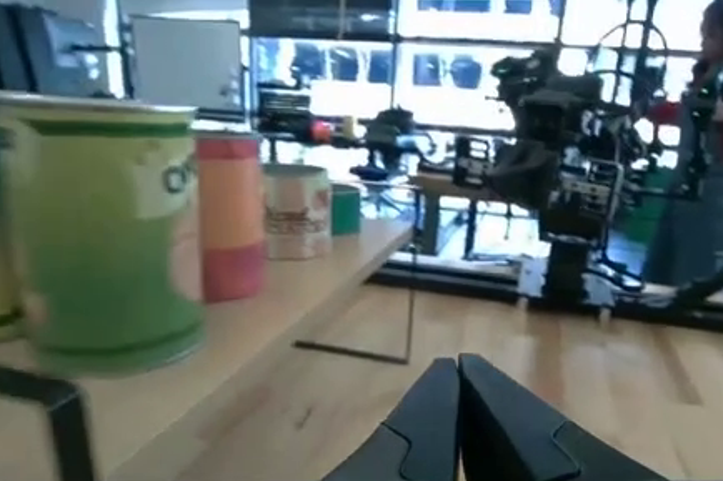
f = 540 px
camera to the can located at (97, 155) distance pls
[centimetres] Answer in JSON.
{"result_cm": 18.1}

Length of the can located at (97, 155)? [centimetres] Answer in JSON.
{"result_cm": 9.7}

